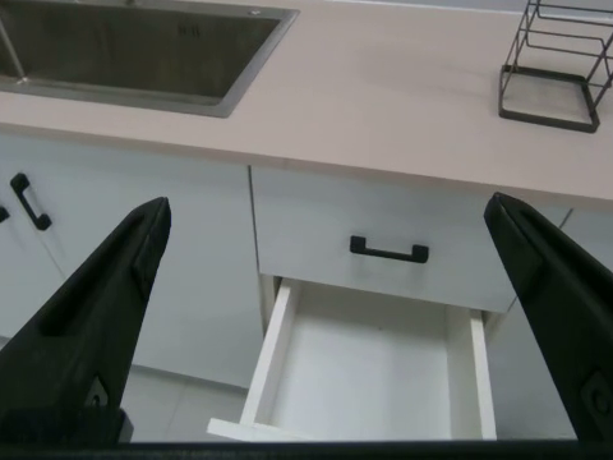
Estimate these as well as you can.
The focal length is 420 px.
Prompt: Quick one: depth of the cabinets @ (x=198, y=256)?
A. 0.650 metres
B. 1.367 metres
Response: A. 0.650 metres

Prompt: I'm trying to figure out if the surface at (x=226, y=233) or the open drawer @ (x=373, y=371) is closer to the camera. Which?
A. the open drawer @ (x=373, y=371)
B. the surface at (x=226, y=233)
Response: B. the surface at (x=226, y=233)

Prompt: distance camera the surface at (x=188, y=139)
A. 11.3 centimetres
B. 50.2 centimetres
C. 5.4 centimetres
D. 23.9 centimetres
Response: B. 50.2 centimetres

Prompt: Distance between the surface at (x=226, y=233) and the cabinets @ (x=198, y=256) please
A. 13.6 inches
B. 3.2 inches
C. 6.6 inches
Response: B. 3.2 inches

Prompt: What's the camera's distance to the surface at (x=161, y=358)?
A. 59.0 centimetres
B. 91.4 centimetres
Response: B. 91.4 centimetres

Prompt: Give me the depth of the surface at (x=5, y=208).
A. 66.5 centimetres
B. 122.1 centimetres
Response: A. 66.5 centimetres

